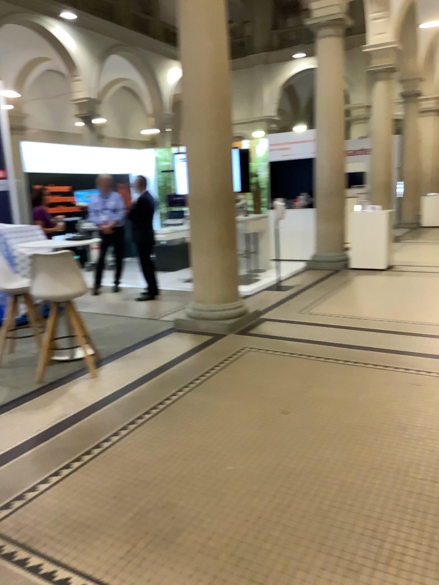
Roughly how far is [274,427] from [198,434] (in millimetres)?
474

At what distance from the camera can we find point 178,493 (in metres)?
2.45

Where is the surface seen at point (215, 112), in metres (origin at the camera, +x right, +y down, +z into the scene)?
(-0.04, -1.76, 4.95)

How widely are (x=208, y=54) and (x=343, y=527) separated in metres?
4.31

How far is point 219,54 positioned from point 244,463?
391 cm

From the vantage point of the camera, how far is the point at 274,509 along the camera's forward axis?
7.52 feet

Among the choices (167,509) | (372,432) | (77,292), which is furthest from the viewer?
(77,292)

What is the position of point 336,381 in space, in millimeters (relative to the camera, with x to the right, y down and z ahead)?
(893, 726, 3727)

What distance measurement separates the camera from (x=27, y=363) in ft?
14.9

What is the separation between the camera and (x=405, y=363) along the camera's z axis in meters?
4.01

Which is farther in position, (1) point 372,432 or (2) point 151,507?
(1) point 372,432

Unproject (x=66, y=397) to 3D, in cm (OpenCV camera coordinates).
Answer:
(-114, 84, 369)

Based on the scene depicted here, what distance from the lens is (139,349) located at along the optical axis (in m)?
4.70

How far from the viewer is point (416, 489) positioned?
2396 mm

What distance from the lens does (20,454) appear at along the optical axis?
9.44 feet

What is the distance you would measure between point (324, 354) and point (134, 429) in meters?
1.91

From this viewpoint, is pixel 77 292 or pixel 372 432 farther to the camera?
pixel 77 292

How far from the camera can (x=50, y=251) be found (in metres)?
4.12

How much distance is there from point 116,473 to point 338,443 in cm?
126

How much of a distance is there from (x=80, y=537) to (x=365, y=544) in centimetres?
123

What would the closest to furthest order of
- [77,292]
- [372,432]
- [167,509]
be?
[167,509] < [372,432] < [77,292]

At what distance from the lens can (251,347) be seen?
4.59 meters
